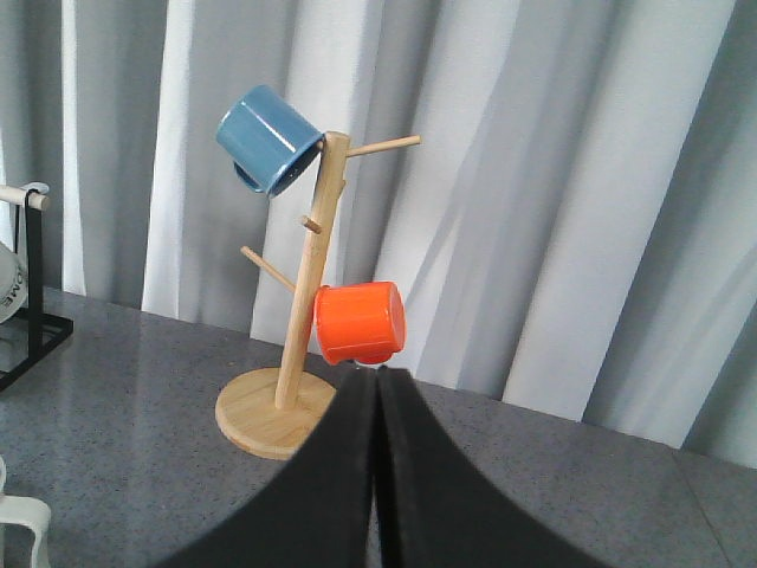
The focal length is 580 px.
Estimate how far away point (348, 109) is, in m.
0.585
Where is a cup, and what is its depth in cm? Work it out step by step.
Location: (269, 141)
Edge pixels: (228, 110), (300, 173)
Span in the image = sqrt((300 - 228)^2 + (173 - 110)^2) = 96 px
True span ≈ 7.8 cm
Depth = focal length * true span / span in the image = 580 * 7.8 / 96 = 47.1 cm
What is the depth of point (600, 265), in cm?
60.8
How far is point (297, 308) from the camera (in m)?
0.541
